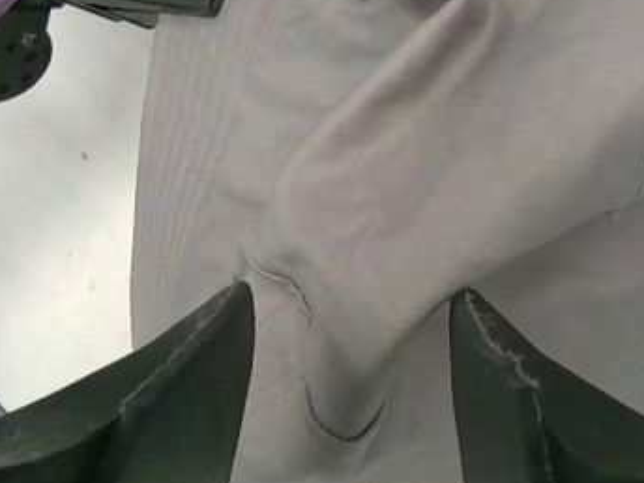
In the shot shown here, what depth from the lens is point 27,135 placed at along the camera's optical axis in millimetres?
637

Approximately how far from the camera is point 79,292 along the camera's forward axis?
1.967 ft

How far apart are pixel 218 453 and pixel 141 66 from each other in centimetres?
51.2

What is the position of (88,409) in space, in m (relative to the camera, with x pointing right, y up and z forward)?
(-0.027, -0.019, 0.087)

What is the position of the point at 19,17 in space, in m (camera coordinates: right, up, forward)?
(-0.152, 0.113, 0.379)

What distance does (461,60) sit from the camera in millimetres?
160

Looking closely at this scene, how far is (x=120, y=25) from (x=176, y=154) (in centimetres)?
39.2

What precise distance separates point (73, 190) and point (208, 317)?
520 millimetres

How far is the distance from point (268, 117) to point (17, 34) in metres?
0.229

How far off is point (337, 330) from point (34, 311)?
52.4 cm

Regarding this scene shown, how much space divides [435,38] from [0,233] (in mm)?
569

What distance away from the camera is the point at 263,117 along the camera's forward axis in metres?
0.221

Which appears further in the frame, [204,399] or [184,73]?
[184,73]

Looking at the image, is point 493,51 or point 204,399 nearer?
point 204,399

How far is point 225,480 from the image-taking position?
128 mm

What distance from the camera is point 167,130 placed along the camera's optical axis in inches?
10.15

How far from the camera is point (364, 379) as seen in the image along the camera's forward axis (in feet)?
0.503

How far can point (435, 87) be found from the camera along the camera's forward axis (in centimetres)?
16.0

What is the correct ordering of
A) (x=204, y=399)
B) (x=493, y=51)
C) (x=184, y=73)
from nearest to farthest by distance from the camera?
1. (x=204, y=399)
2. (x=493, y=51)
3. (x=184, y=73)

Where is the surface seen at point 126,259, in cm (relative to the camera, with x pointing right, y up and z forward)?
(-15.0, -1.3, 58.0)

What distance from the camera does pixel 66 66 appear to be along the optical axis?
0.622m

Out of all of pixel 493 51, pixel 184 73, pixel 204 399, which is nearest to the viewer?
pixel 204 399
